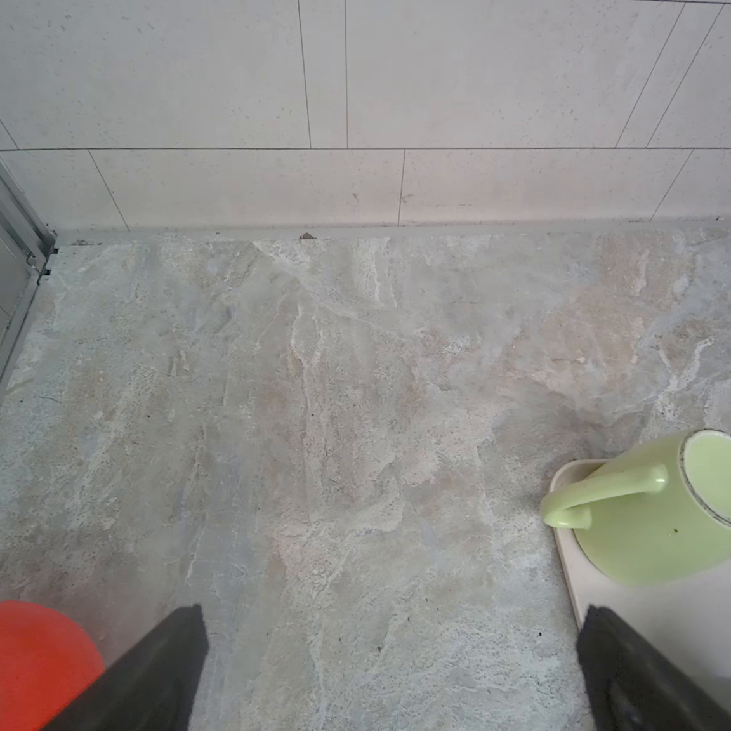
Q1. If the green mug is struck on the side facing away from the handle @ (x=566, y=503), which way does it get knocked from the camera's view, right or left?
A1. Left.

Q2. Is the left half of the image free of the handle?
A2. Yes.

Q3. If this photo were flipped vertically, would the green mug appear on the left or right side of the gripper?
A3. Right.

